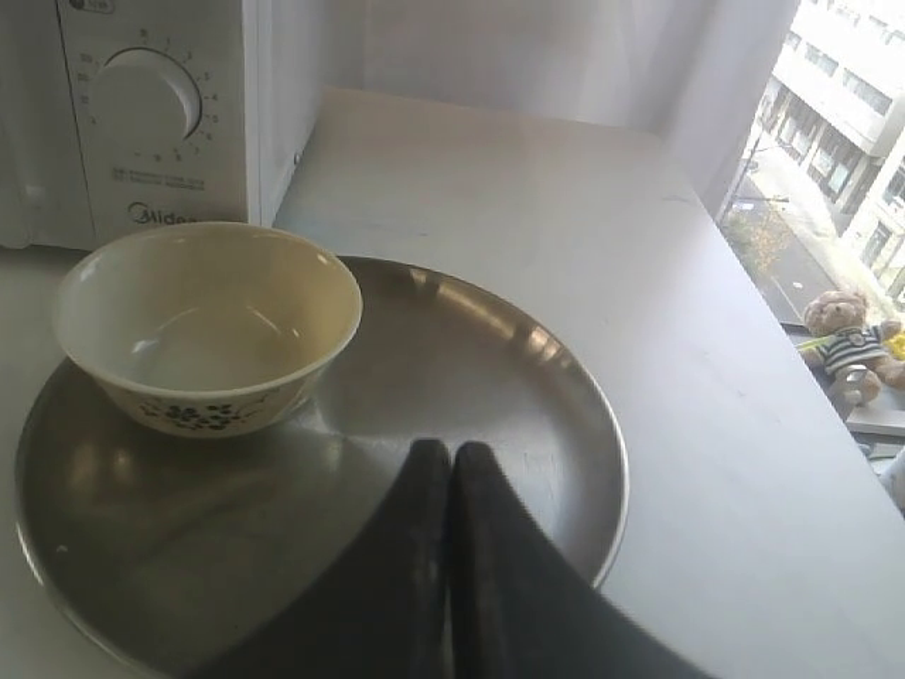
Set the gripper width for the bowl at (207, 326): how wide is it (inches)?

About 4.9 inches.

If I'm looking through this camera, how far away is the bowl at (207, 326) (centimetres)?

About 37.4 centimetres.

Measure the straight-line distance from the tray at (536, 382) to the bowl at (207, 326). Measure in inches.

About 7.1 inches.

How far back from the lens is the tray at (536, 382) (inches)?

About 14.9 inches.

